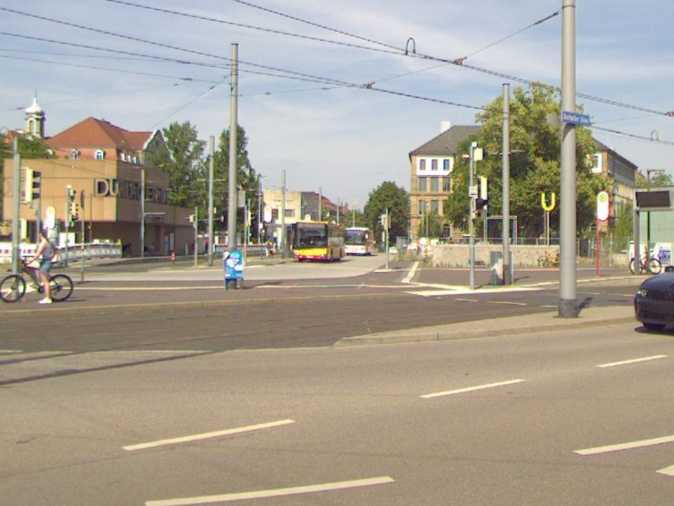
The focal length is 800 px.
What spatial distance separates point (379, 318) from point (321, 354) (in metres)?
5.05

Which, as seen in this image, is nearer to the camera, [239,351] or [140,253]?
[239,351]

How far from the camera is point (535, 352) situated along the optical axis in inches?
409

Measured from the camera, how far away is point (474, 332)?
12.5m

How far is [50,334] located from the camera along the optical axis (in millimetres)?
13044

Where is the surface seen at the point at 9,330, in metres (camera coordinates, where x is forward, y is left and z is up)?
(13.53, 5.32, -1.20)

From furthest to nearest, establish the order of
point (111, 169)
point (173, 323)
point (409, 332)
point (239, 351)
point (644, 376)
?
point (111, 169)
point (173, 323)
point (409, 332)
point (239, 351)
point (644, 376)

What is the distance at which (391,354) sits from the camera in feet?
33.7

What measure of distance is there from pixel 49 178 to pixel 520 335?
193 ft

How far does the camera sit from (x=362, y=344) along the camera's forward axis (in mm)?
11398

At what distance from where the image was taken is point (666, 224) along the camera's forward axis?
38.8 metres

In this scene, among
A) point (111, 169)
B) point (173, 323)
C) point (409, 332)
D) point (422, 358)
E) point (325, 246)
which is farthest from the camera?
point (111, 169)

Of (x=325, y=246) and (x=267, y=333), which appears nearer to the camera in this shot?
(x=267, y=333)

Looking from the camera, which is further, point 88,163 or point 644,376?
point 88,163

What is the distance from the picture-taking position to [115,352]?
1107cm

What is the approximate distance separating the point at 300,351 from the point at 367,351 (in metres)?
0.90

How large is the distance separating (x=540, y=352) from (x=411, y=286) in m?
14.5

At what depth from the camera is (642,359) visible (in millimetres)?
9622

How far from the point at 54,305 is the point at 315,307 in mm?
5582

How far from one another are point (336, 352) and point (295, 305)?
27.4 feet

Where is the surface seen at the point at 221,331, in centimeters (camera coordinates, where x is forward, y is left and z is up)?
(1338, 187, -122)

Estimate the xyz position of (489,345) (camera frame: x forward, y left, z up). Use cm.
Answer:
(1121, -216, -125)

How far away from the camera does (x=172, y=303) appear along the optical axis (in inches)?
748
